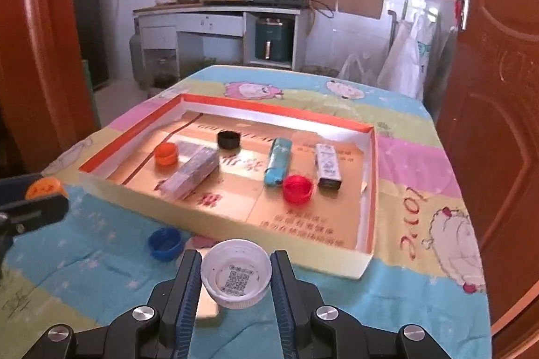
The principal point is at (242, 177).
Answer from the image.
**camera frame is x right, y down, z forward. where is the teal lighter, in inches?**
(1.7, -0.9, 12.3)

